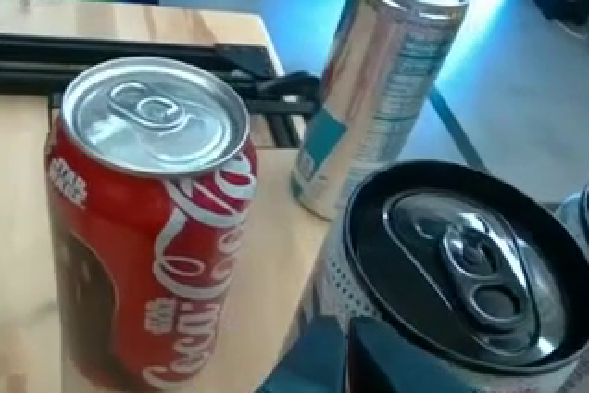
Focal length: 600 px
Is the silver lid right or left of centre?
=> Left.
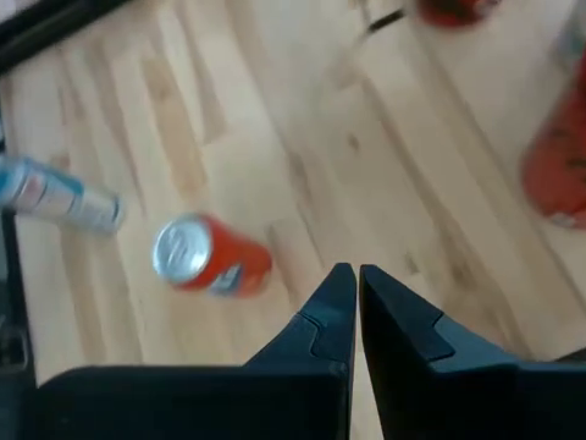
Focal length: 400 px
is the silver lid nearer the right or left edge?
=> Left.
